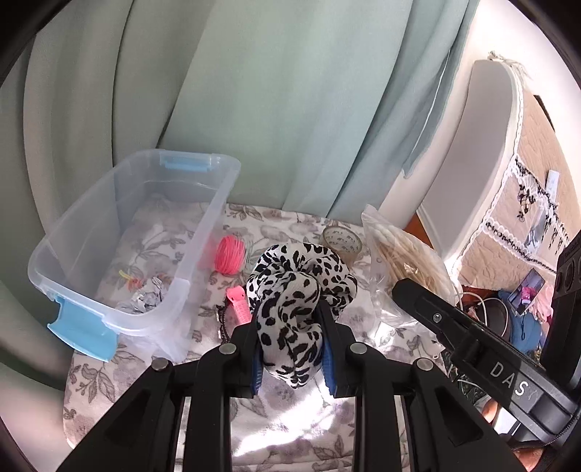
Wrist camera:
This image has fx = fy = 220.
Camera-to-pink hair clip at (238, 303) range? Answer in inches. 12.4 inches
Depth estimate for the black-and-white leopard-print scrunchie at (298, 291), please. Answer in inches. 4.2 inches
distance camera the floral cloth at (291, 428)
Answer in inches. 8.5 inches
